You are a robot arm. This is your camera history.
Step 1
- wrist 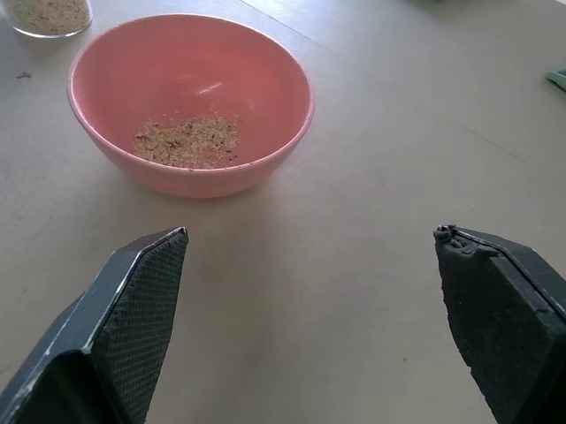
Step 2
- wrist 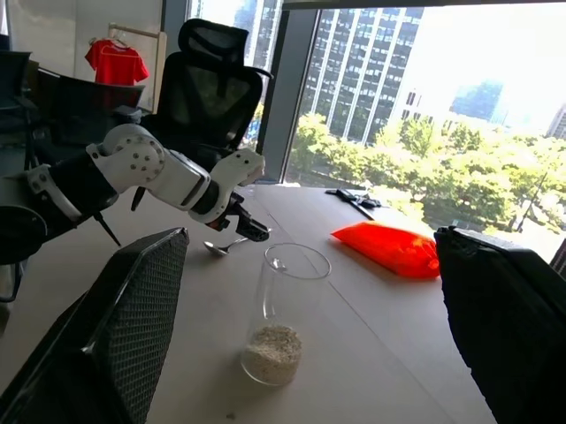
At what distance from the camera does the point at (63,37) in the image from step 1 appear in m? 0.274 meters
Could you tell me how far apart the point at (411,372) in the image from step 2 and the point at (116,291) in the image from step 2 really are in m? 0.413 meters
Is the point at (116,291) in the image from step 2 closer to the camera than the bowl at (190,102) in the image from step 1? yes
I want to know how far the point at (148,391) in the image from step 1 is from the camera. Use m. 0.072 meters
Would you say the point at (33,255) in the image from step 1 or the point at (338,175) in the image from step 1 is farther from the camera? the point at (338,175) in the image from step 1
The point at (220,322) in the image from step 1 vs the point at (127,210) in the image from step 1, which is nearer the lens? the point at (220,322) in the image from step 1
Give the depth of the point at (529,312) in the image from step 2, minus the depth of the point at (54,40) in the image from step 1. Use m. -0.207 meters
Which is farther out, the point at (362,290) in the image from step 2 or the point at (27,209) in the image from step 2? the point at (362,290) in the image from step 2
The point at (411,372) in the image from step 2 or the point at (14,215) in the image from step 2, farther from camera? the point at (411,372) in the image from step 2
